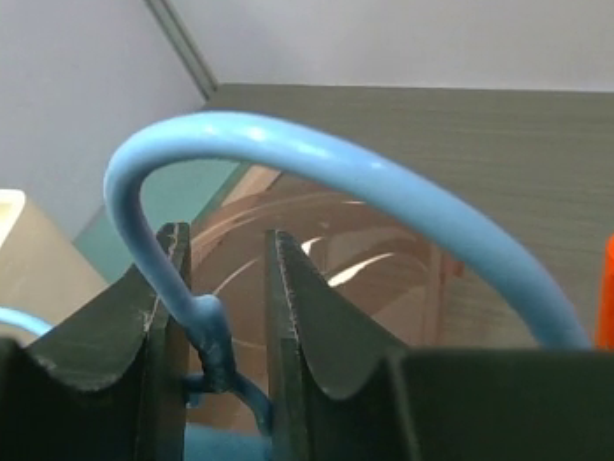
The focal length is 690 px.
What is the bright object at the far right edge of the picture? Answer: It is a bright orange object that is only partly in view, so it's unclear exactly what it is.
I need to know which is nearer the camera, the spot located at column 344, row 170 or the surface at column 571, row 69. Answer: spot located at column 344, row 170
depth of the surface at column 83, row 37
(Unit: cm) Answer: 98.9
How far back from the lens is the surface at column 441, row 293? (Unit: cm) Answer: 60.4
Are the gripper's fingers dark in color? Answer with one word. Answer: Yes
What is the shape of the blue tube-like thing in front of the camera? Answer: It is a long arch that bends sharply back down at its left end.
